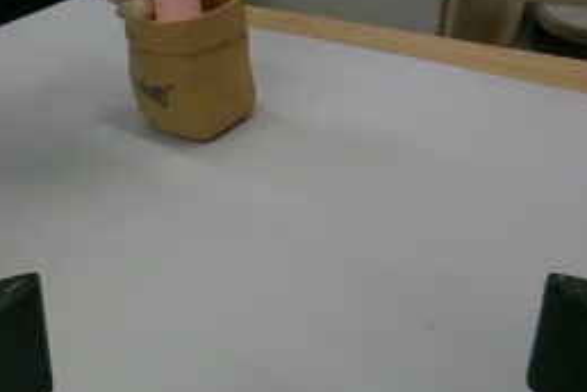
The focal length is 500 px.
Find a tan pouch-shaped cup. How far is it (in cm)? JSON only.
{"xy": [192, 76], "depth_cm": 29.1}
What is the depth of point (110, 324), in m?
0.217
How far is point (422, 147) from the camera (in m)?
0.287
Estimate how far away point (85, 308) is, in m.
0.226
